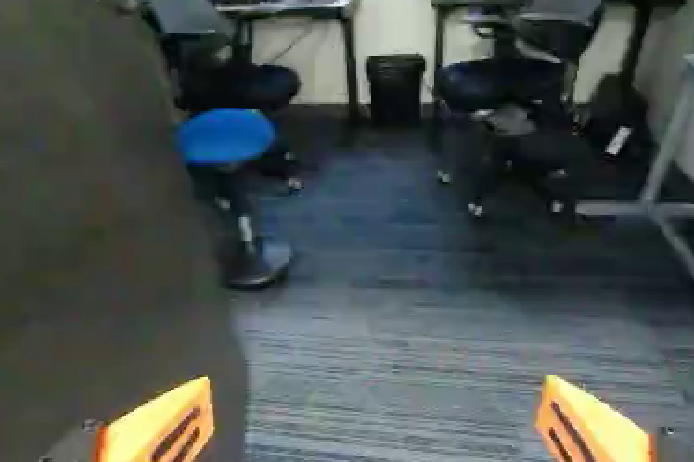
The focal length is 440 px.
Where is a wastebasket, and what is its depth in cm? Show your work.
Pixel: (396, 75)
Opposite edges: (370, 90), (420, 90)
Span in pixels = 420 − 370 = 50 px
Physical span ≈ 32.0 cm
Depth = focal length × physical span ÷ span in pixels = 440 × 32.0 ÷ 50 = 281.6 cm
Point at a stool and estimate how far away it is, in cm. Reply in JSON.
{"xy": [219, 141], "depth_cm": 136.3}
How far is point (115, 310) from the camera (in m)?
0.60
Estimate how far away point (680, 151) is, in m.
2.10
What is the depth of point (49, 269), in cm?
46.8
